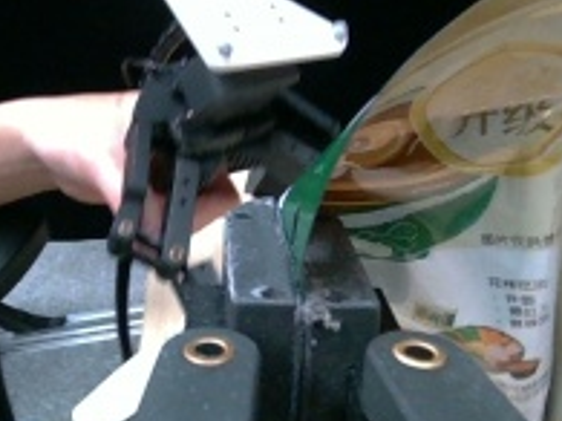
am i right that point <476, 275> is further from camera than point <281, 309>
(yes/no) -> yes
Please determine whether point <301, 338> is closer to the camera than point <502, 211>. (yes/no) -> yes
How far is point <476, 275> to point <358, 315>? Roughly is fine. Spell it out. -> nine centimetres
